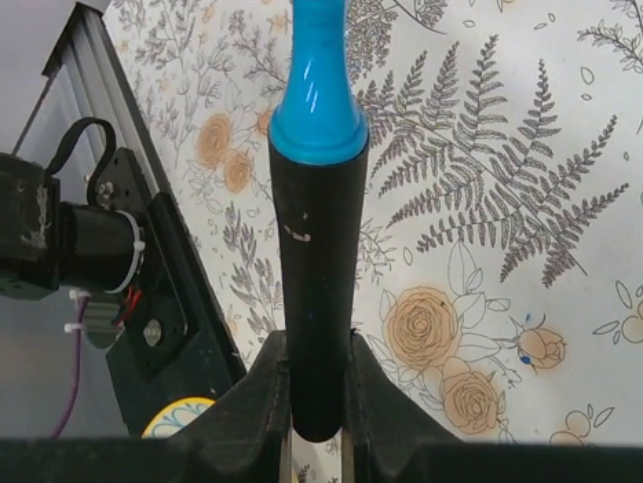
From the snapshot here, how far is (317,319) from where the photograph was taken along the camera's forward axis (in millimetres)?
107

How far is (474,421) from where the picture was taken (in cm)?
22.9

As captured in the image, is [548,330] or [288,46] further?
[288,46]

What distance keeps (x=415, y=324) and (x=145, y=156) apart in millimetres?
298

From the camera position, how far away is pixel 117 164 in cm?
46.4

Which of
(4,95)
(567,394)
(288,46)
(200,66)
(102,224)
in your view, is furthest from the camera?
(4,95)

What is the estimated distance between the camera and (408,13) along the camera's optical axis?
292 millimetres

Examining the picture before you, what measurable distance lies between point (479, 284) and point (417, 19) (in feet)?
0.473

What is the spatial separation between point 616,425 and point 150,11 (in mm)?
473

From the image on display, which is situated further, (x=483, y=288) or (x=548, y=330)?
(x=483, y=288)

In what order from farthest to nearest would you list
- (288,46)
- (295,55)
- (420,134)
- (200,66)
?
1. (200,66)
2. (288,46)
3. (420,134)
4. (295,55)

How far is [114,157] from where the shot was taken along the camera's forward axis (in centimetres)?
47.0

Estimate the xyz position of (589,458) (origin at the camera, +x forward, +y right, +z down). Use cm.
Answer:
(3.3, 1.7, 1.4)

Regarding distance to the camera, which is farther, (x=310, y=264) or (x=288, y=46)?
(x=288, y=46)

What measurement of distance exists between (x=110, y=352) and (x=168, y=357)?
9.0cm

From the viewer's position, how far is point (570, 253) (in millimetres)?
215

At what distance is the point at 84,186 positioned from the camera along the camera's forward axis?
1.711 feet

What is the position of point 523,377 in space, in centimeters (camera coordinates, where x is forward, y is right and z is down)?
(21.8, 8.3, 5.6)

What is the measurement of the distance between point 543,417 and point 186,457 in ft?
0.671

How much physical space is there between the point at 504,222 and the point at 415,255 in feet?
0.152

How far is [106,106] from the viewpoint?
0.518 metres

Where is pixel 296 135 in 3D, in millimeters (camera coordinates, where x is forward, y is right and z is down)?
(83, -4, -16)

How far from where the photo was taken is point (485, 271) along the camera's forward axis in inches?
9.37
